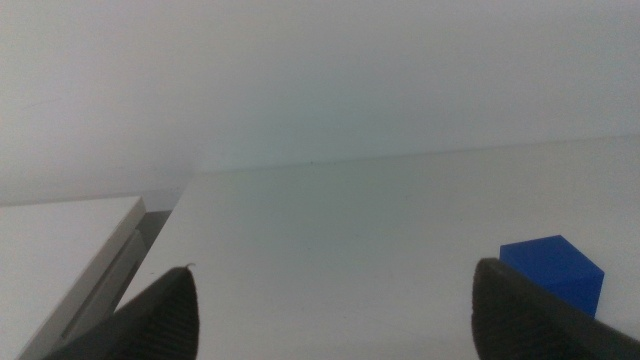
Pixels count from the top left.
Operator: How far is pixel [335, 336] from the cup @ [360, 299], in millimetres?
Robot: I don't see the cup anywhere in the frame.
